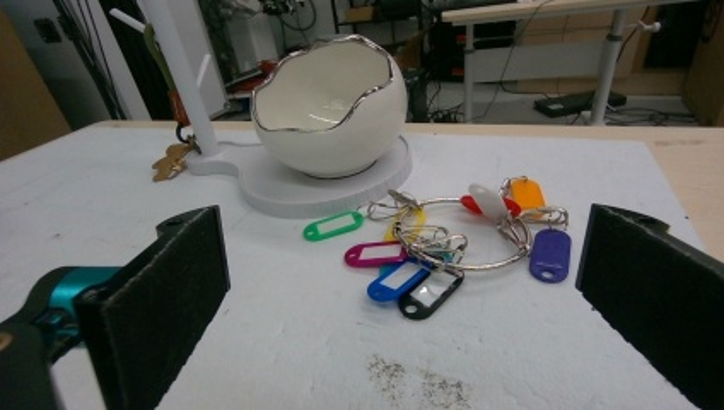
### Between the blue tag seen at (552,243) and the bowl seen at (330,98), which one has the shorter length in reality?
blue tag

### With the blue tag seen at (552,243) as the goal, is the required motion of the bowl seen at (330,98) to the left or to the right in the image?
right

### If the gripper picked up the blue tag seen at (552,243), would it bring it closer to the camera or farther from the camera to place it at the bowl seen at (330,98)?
farther

